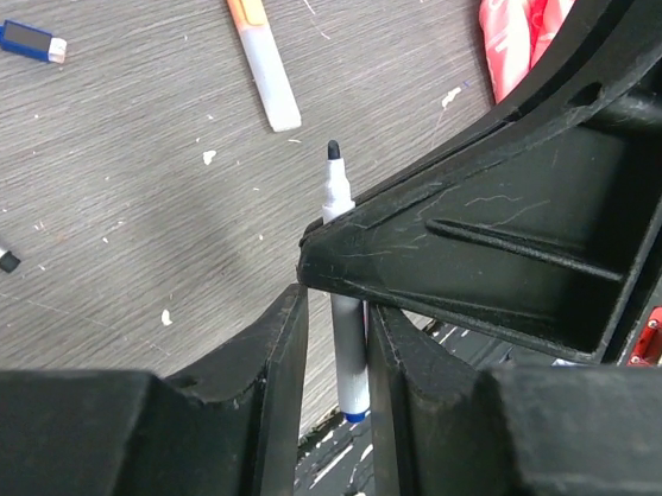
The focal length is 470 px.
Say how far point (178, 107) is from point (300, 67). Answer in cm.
10.0cm.
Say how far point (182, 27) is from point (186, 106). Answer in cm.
5.5cm.
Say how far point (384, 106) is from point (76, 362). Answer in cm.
28.6cm.
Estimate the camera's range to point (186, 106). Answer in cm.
30.3cm.
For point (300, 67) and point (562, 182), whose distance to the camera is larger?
Point (300, 67).
